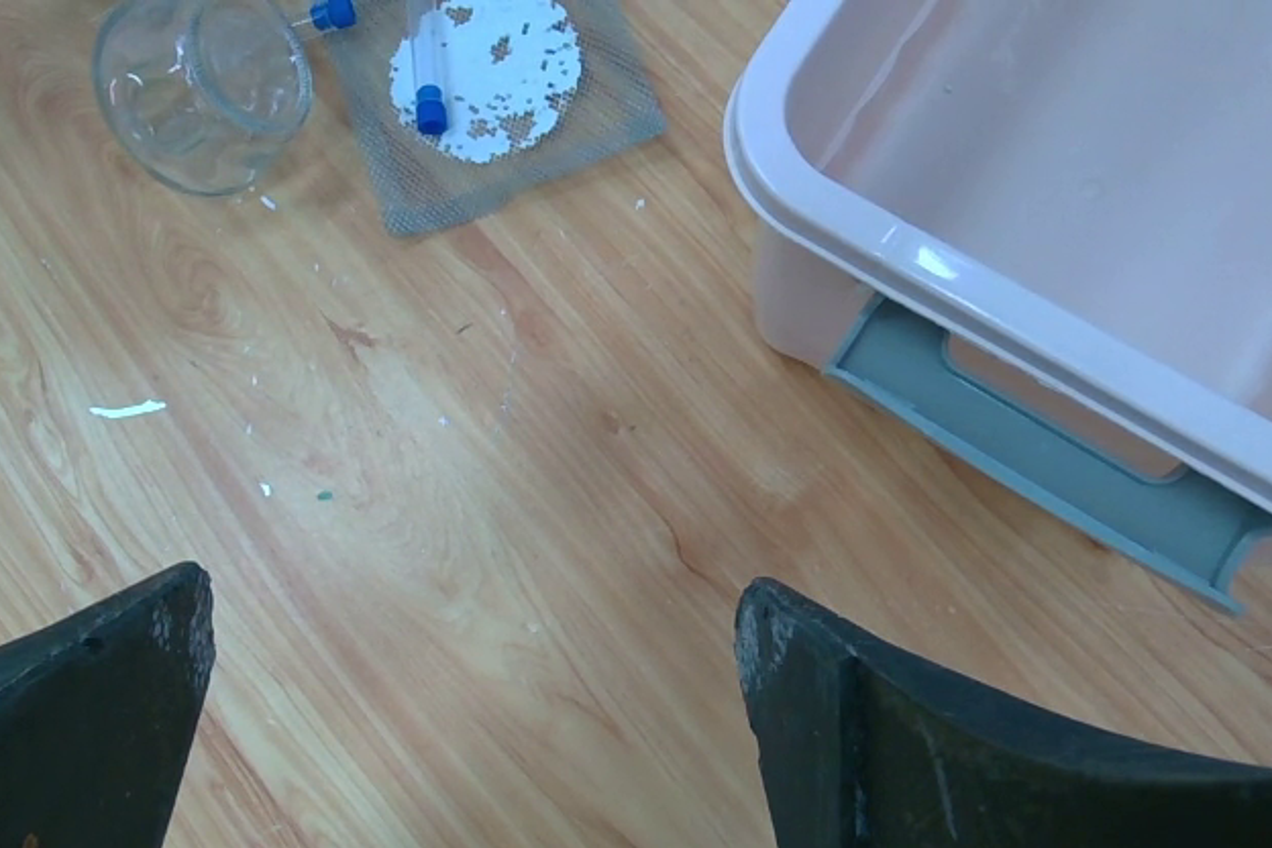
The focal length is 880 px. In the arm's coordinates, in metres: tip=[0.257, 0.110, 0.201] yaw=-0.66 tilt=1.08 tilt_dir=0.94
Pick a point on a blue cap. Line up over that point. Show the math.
Blue cap: pixel (429, 100)
Going straight down, the gripper lands at: (529, 632)
Offset right in the picture ~ -0.039 m
Offset up in the picture ~ 0.219 m
Picture right, in the arm's axes = (cos(yaw), sin(yaw)) = (cos(-0.66), sin(-0.66)) = (0.790, -0.613)
Picture up, in the arm's axes = (-sin(yaw), cos(yaw)) = (0.613, 0.790)
Move = offset right * picture right + offset up * picture up = -0.039 * (0.790, -0.613) + 0.219 * (0.613, 0.790) = (0.103, 0.197) m
New position = tip + move = (0.257, 0.110) + (0.103, 0.197) = (0.360, 0.307) m
Length of the move = sqrt(0.103**2 + 0.197**2) = 0.222 m
Lined up before the move (within 0.02 m)? 0.222 >= 0.02, so no
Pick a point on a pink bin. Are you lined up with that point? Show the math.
Pink bin: pixel (1058, 182)
Going straight down, the gripper lands at: (529, 632)
Offset right in the picture ~ 0.210 m
Offset up in the picture ~ 0.172 m
Picture right, in the arm's axes = (cos(yaw), sin(yaw)) = (cos(-0.66), sin(-0.66)) = (0.790, -0.613)
Picture up, in the arm's axes = (-sin(yaw), cos(yaw)) = (0.613, 0.790)
Move = offset right * picture right + offset up * picture up = 0.210 * (0.790, -0.613) + 0.172 * (0.613, 0.790) = (0.271, 0.007) m
New position = tip + move = (0.257, 0.110) + (0.271, 0.007) = (0.528, 0.117) m
Length of the move = sqrt(0.271**2 + 0.007**2) = 0.271 m
Lined up (within 0.02 m)? 0.271 >= 0.02, so no
